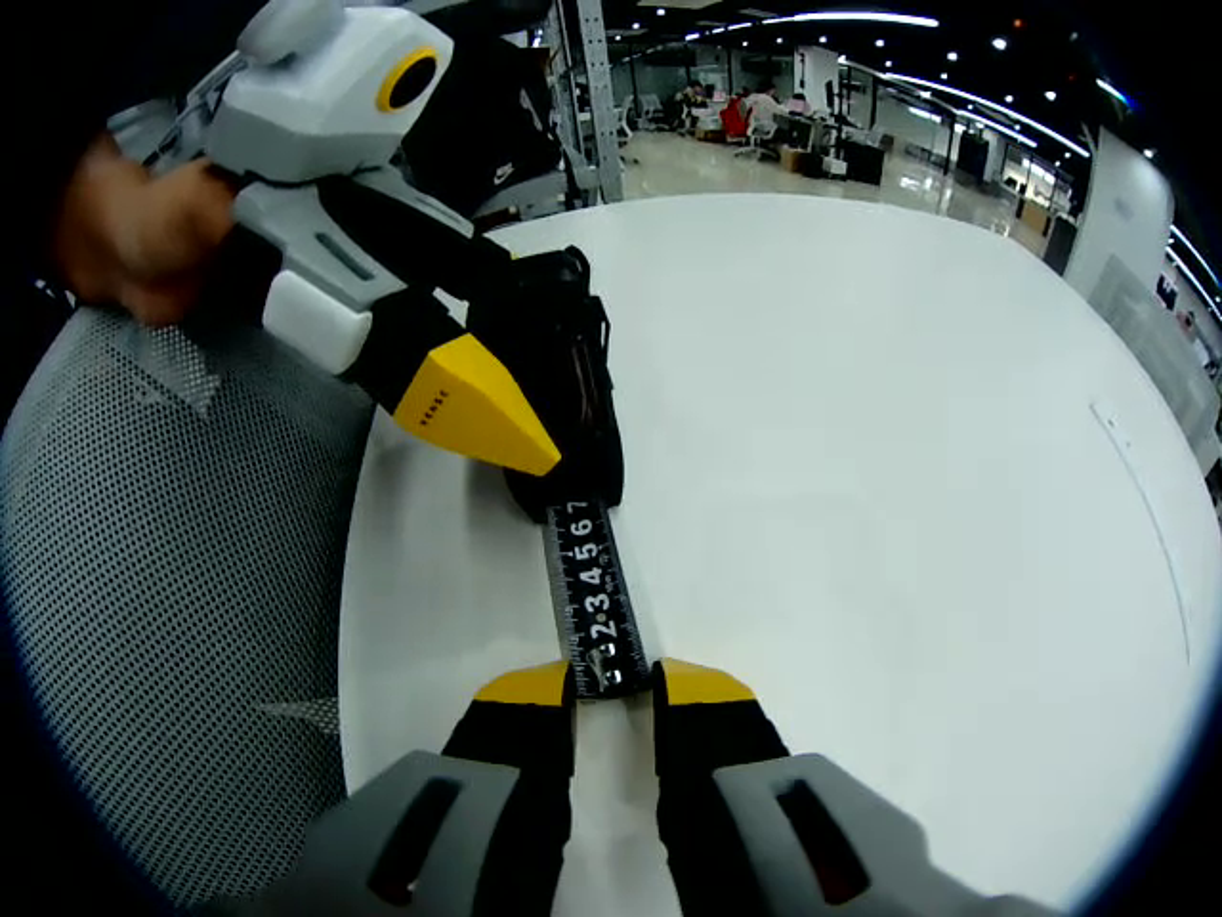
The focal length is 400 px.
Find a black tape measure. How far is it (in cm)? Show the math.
Pixel: (596, 619)
Opposite edges: (556, 610), (628, 590)
Size in pixels = sqrt((628 - 556)**2 + (610 - 590)**2) = 75 px
Actual size ~ 2.4 cm
Depth = focal length * actual size / size in pixels = 400 * 2.4 / 75 = 12.8 cm
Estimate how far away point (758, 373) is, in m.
0.203
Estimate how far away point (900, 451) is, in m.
0.164
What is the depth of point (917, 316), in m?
0.234
